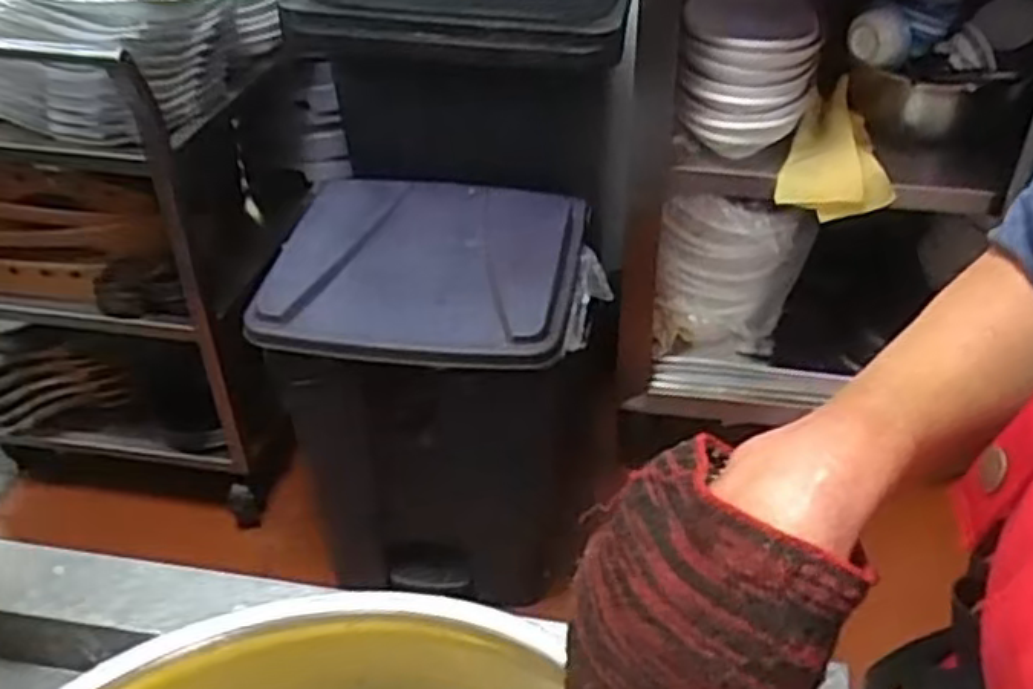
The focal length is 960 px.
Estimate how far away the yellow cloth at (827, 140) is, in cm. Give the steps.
Edge pixels: (838, 79), (888, 205)
Physical span: about 20.9 cm
Span in pixels = sqrt((888 - 838)^2 + (205 - 79)^2) = 136 px
Distance = focal length * physical span / span in pixels = 960 * 20.9 / 136 = 147.5 cm
